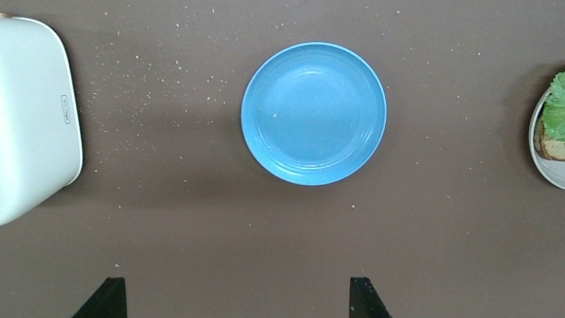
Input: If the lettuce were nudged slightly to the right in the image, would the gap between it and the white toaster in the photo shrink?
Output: no
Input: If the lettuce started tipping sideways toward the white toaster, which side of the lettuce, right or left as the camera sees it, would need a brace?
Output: left
